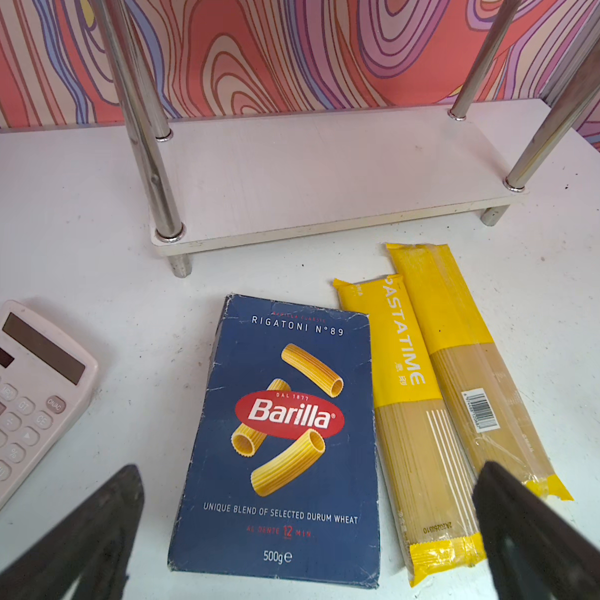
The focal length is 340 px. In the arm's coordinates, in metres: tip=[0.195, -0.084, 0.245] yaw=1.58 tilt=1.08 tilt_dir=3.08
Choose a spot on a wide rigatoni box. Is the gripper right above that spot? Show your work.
Wide rigatoni box: pixel (278, 513)
Where the gripper would land: (270, 523)
Error right in the image ≈ 0.005 m
Error up in the image ≈ 0.005 m
Image right, in the arm's axes = (cos(yaw), sin(yaw)) = (cos(1.58), sin(1.58)) = (-0.009, 1.000)
Image up, in the arm's axes = (-sin(yaw), cos(yaw)) = (-1.000, -0.009)
Move = error right · image right + error up · image up = 0.005 · (-0.009, 1.000) + 0.005 · (-1.000, -0.009) = (-0.005, 0.005) m
Goal = tip + move = (0.195, -0.084) + (-0.005, 0.005) = (0.190, -0.079) m
Length of the move = √((-0.005)² + 0.005²) = 0.007 m
Lined up (within 0.02 m)? 0.007 < 0.02, so yes
